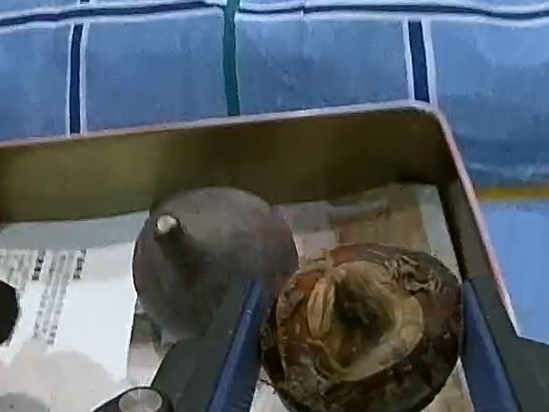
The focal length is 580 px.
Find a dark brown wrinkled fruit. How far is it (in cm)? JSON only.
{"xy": [363, 329], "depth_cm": 10.0}
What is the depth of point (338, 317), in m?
0.102
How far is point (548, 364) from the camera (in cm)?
8.7
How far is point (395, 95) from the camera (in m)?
0.223
